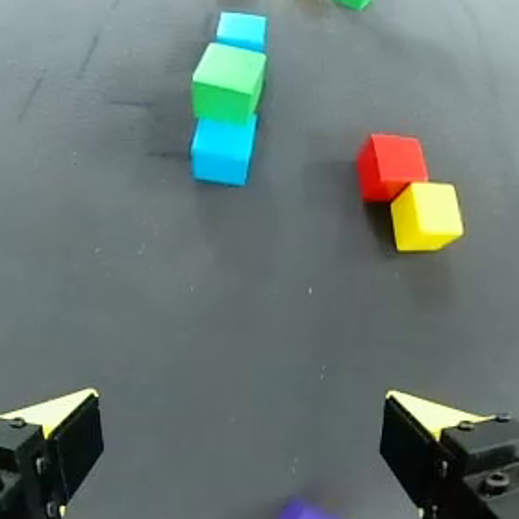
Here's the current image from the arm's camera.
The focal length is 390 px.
How far into the scene is the blue cube at column 225, row 145, counting from the camera?

approx. 196 mm

Can you tell me whether the green cube at column 228, row 78 or the red cube at column 393, row 164 is closer to the camera?

the green cube

The blue cube at column 225, row 145 width?

approx. 31 mm

How far off is the yellow cube at column 427, row 214 from whoever took this picture?

approx. 192 mm

